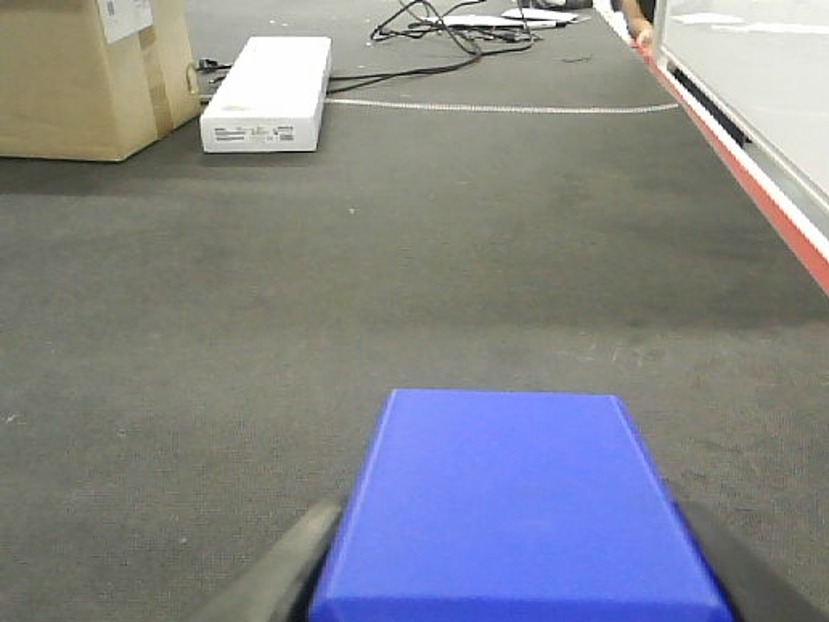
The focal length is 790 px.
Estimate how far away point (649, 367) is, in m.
0.602
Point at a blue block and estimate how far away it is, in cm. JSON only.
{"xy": [519, 611], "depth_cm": 8.6}
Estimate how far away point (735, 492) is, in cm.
47.7
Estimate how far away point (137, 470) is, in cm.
47.9
